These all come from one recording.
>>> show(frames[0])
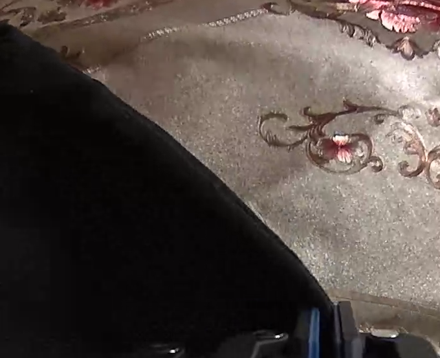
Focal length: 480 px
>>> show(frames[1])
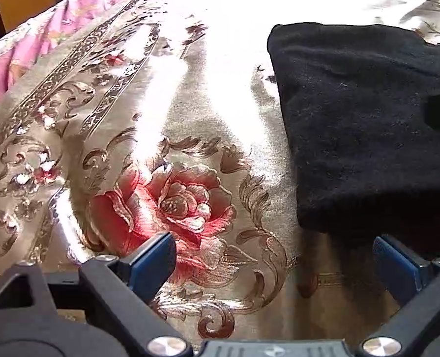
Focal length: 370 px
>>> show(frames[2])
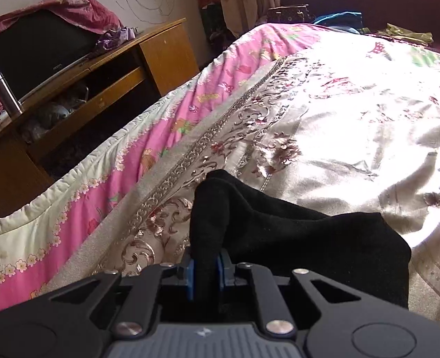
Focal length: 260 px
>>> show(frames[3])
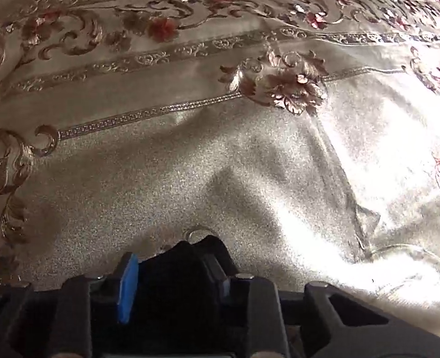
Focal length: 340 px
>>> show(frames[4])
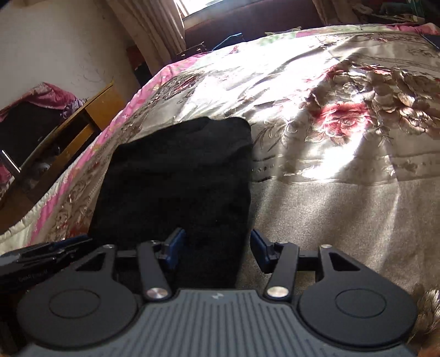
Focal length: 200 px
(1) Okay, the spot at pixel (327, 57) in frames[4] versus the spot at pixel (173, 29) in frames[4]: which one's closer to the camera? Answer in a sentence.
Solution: I'd say the spot at pixel (327, 57) in frames[4].
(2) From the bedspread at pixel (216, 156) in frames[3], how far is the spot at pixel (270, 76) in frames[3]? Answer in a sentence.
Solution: It's about 9.5 centimetres.
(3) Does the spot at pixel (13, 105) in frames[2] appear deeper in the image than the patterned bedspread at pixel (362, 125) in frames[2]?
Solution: yes
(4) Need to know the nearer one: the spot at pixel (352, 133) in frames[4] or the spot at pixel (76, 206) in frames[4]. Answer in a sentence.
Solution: The closer one is the spot at pixel (352, 133) in frames[4].
